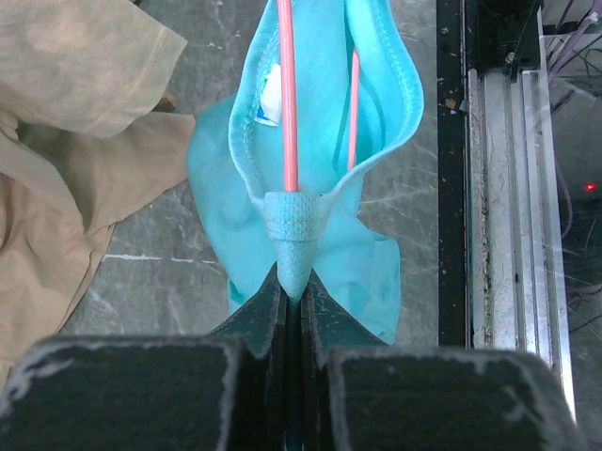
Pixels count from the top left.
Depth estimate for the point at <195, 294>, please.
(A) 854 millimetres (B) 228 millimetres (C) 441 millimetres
(C) 441 millimetres
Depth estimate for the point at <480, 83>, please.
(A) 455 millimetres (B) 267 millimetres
(A) 455 millimetres
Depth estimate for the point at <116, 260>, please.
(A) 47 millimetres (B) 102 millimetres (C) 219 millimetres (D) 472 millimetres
(D) 472 millimetres
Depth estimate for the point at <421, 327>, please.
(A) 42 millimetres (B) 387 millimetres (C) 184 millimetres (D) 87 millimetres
(B) 387 millimetres
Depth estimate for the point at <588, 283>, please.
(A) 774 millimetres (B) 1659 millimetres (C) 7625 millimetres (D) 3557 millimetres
(A) 774 millimetres
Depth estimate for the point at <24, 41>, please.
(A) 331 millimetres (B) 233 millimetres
(B) 233 millimetres
